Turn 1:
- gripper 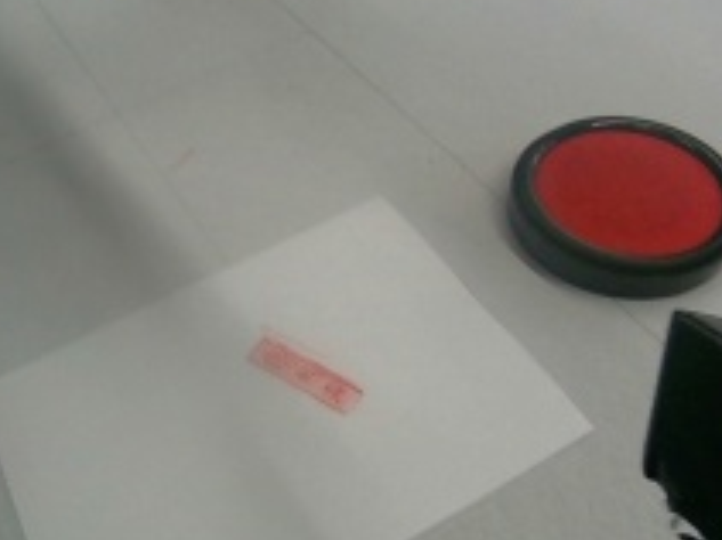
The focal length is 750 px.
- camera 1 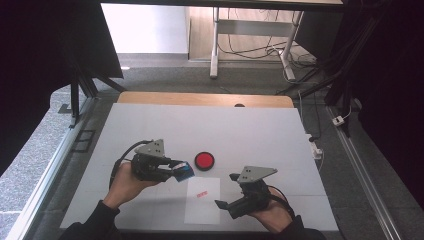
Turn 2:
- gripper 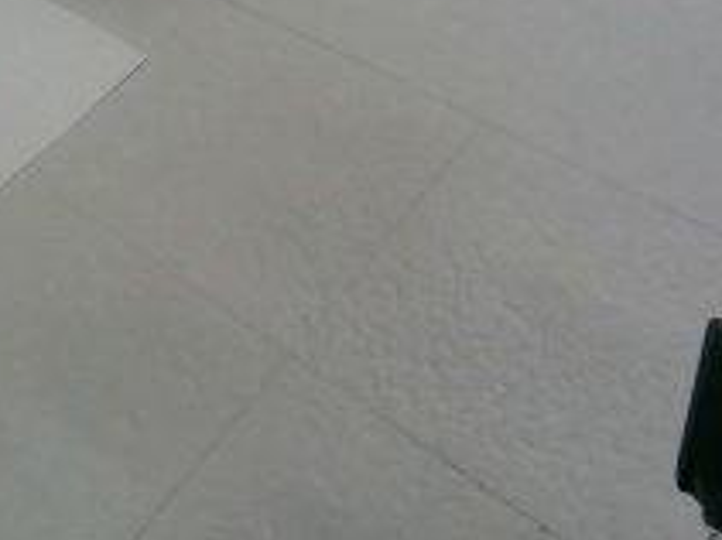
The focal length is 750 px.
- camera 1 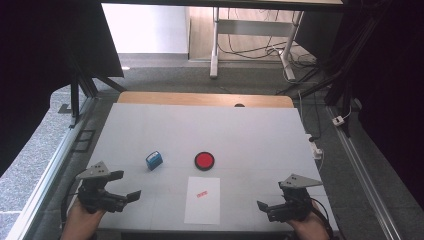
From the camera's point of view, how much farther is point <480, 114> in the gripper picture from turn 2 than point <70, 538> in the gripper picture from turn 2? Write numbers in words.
Three inches.
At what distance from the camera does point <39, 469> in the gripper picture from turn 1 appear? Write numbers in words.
Eight inches.
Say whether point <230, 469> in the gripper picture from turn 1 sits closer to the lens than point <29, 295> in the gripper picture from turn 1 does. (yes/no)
Yes.
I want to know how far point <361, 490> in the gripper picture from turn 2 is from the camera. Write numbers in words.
Seven inches.
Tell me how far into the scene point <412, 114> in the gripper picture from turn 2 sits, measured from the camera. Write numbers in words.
Nine inches.
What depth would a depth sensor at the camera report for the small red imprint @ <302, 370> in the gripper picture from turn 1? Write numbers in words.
Nine inches.
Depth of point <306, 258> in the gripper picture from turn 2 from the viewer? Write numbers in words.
Eight inches.
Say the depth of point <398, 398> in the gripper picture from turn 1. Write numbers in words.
Eight inches.
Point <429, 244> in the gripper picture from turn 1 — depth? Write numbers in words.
Ten inches.
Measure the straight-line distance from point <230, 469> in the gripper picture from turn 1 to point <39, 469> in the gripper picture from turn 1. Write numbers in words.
Two inches.
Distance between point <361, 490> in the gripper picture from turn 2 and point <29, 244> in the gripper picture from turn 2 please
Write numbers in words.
Four inches.
